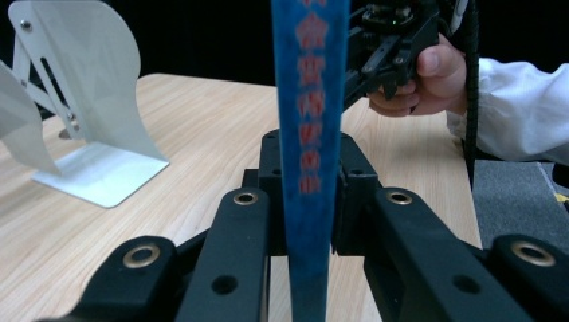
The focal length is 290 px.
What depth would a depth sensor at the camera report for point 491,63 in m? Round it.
Approximately 0.30 meters.
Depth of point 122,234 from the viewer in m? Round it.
Approximately 0.26 meters.
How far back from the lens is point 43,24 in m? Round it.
Approximately 0.31 meters.
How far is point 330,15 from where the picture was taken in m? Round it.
Approximately 0.05 meters.
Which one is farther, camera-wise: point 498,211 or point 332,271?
Point 498,211.
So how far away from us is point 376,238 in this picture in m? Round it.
Approximately 0.08 meters.
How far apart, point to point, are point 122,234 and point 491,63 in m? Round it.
Approximately 0.40 meters.
